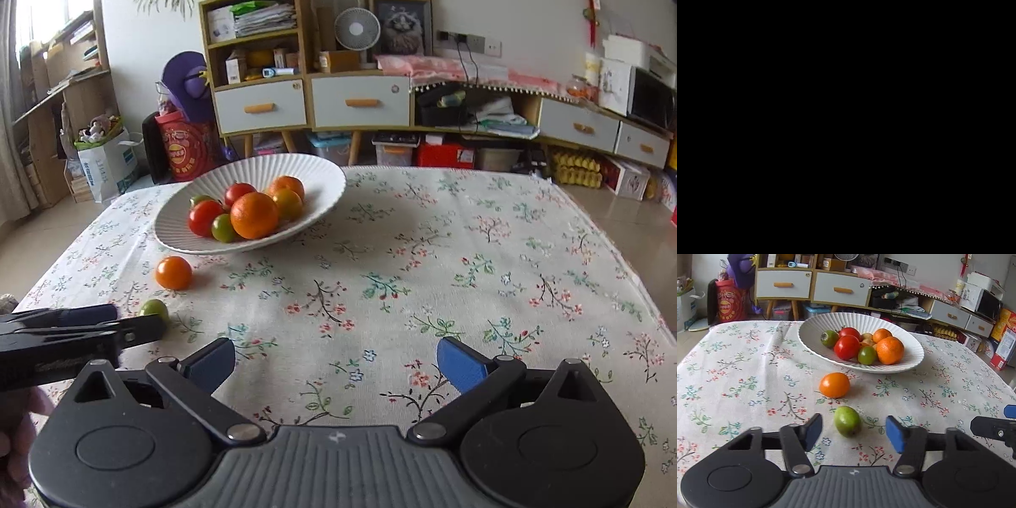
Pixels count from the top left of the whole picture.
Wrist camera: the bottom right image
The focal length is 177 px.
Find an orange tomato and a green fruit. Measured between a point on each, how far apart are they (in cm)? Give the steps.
Orange tomato: pixel (834, 385), depth ≈ 20.8 cm
Green fruit: pixel (847, 420), depth ≈ 17.3 cm
Difference in the image plane ≈ 3.8 cm
Depth difference = 20.8 - 17.3 = 3.5 cm
Distance = √(difference in the image plane² + depth difference²) = √(3.8² + 3.5²) = 5.2 cm
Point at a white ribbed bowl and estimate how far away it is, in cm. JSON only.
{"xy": [909, 360], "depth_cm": 26.1}
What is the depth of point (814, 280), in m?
0.978
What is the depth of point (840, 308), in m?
1.201
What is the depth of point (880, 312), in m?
1.240
